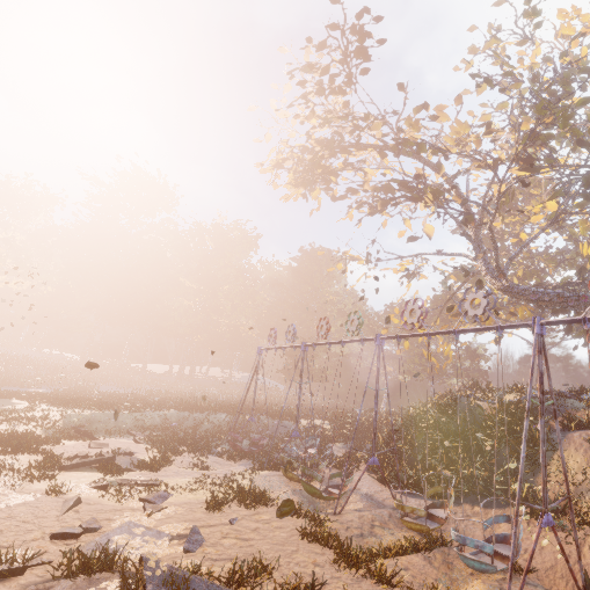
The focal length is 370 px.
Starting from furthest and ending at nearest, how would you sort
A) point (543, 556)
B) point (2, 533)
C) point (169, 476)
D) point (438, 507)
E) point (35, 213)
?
point (35, 213) > point (169, 476) > point (438, 507) > point (543, 556) > point (2, 533)

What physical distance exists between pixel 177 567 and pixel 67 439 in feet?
55.4

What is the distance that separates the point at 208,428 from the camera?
28068 millimetres

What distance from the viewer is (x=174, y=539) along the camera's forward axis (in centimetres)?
935

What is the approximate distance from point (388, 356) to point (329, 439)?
32760 millimetres

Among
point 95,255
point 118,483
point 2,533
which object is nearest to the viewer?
point 2,533

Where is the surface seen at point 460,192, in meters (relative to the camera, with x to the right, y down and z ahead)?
(11.67, -7.09, 25.51)

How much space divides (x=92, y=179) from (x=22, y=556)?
77.8 meters

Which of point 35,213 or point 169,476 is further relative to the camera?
point 35,213

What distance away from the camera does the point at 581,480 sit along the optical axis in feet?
42.1

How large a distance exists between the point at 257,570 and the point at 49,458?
11997 millimetres

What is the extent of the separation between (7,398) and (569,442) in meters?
35.5

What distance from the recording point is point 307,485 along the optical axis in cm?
1337

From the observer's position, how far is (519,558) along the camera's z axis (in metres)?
9.80

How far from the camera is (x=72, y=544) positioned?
28.7 feet

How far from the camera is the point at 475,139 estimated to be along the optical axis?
20.8m

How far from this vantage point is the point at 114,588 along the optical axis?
6.68m

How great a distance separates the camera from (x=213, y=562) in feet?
27.3

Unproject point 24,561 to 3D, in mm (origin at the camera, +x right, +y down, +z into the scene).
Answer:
(-5494, 5472, 7770)

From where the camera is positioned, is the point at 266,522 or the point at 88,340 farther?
the point at 88,340

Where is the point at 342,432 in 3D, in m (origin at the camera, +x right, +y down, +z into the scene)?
(3.78, 10.77, 28.38)

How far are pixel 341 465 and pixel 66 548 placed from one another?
45.8 feet

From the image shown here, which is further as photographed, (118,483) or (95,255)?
(95,255)
